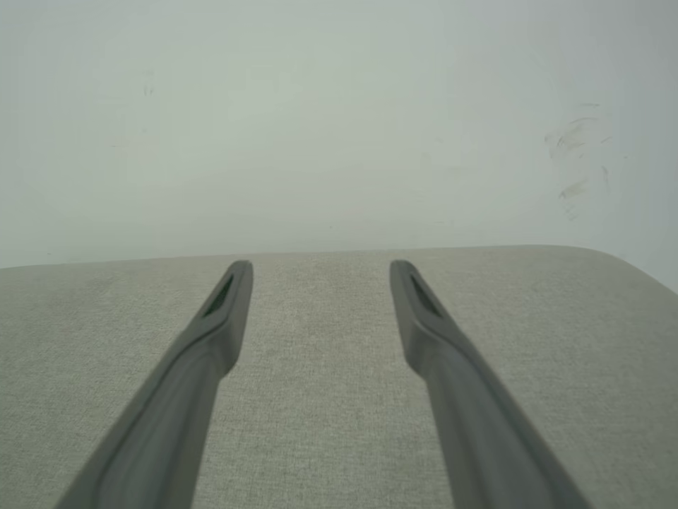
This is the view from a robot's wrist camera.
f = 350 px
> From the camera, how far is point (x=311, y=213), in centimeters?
68 centimeters
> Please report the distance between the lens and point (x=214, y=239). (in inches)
28 inches
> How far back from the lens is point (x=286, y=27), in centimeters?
55 centimeters
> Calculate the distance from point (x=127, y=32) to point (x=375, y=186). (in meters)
0.52 meters
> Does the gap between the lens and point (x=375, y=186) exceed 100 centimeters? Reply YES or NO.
NO
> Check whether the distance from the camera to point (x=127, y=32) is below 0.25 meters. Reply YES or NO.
NO
